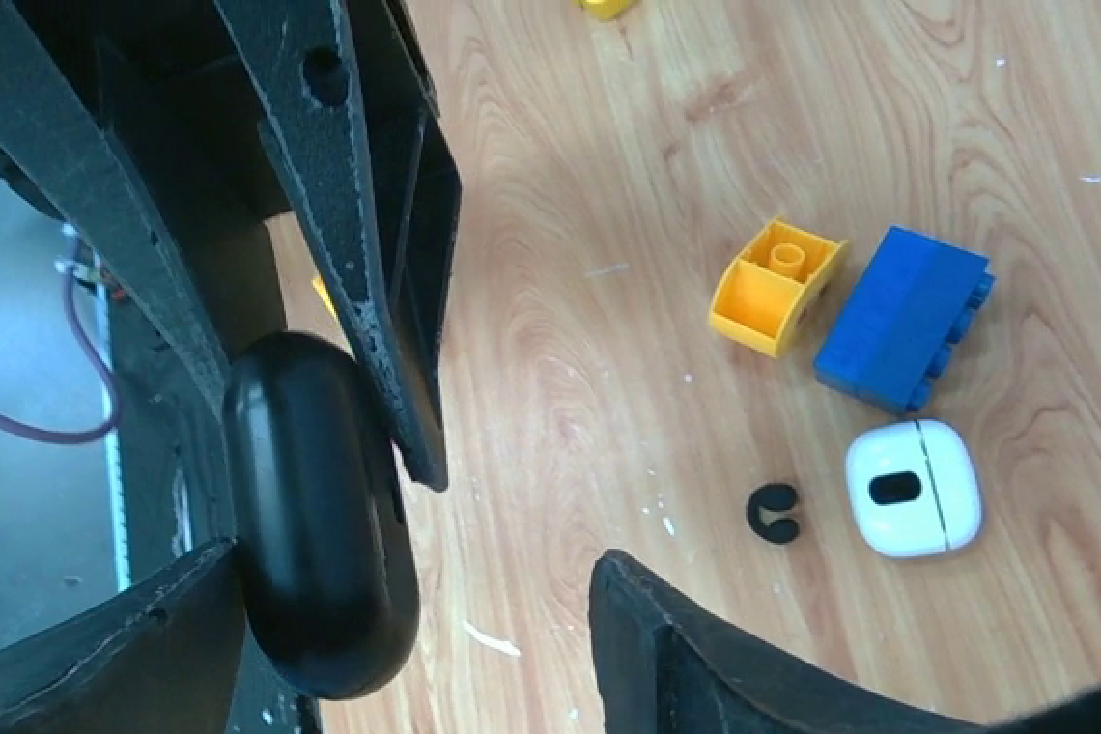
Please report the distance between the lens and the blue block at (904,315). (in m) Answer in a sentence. It's about 0.326 metres away.
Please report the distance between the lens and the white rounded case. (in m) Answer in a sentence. It's about 0.323 metres away.
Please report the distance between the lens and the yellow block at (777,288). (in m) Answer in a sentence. It's about 0.333 metres away.
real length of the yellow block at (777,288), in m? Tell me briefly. Approximately 0.056 metres.
